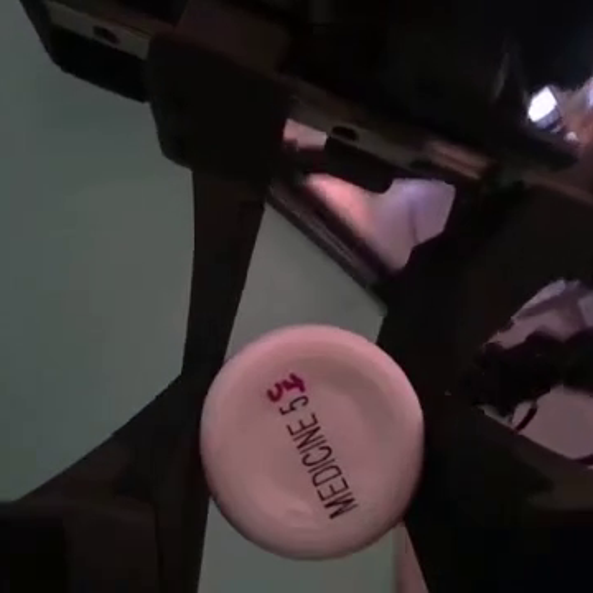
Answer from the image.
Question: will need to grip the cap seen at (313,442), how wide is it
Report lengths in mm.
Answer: Roughly 34 millimeters.

